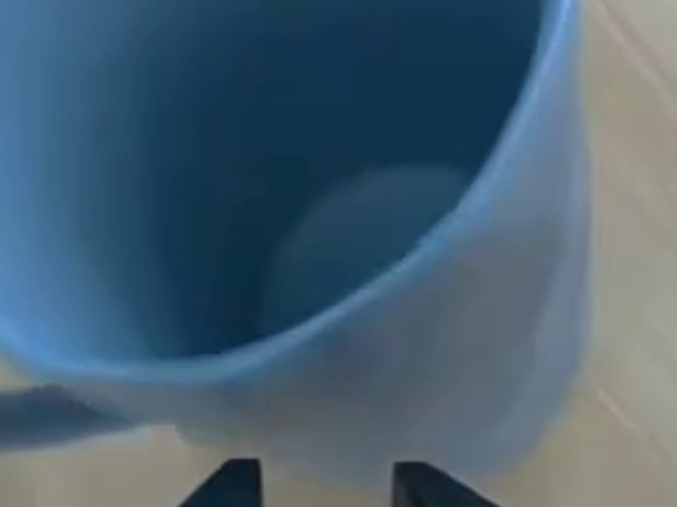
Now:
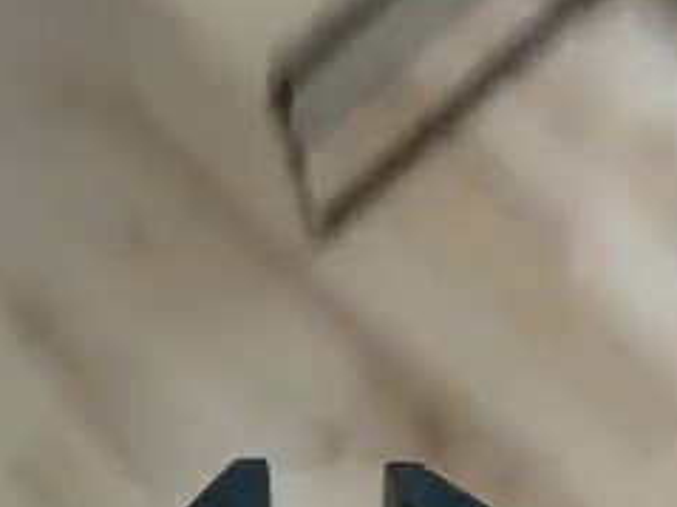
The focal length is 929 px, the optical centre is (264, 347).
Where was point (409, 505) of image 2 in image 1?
on the gripper
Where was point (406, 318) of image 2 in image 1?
out of view
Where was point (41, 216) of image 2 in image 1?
out of view
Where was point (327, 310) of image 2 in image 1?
out of view
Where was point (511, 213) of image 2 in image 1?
out of view
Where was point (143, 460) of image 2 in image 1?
out of view
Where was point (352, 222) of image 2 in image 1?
out of view
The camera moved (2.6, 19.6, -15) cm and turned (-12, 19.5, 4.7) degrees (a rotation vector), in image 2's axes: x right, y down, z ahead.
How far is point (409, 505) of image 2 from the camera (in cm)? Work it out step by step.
Match in image 1: it moves with the camera, so can't triangulate
Estimated depth: about 9.8 cm
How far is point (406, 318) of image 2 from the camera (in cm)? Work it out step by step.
Match in image 1: out of view, so can't triangulate
Estimated depth: about 44.2 cm
